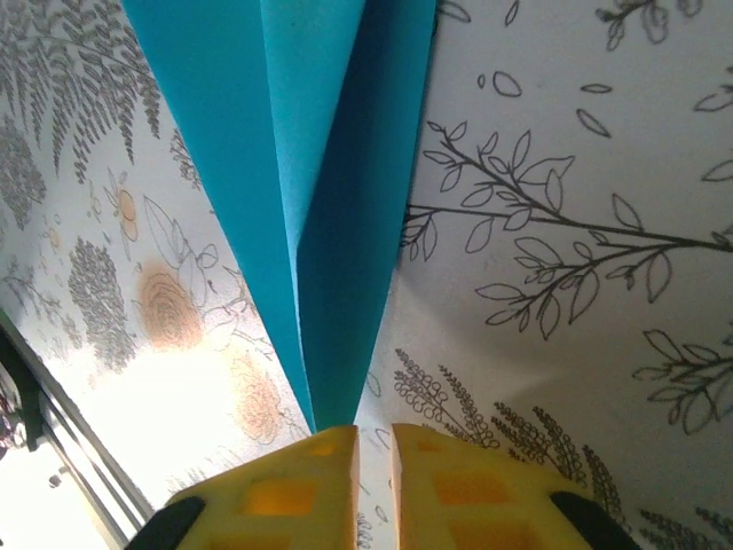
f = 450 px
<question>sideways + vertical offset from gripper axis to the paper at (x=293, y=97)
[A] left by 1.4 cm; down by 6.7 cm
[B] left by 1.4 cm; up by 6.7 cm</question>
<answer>B</answer>
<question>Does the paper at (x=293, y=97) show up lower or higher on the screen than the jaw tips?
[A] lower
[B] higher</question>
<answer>B</answer>
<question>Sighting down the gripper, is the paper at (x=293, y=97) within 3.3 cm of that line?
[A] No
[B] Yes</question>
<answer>A</answer>
